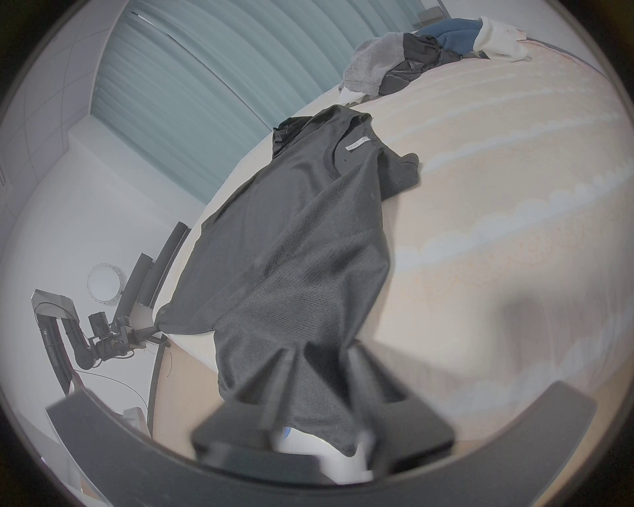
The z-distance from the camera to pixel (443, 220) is 3.5 inches.
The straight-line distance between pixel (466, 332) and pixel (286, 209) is 8.7 inches.
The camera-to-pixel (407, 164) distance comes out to 4.6 inches.
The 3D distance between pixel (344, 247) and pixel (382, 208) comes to 1.7 inches.
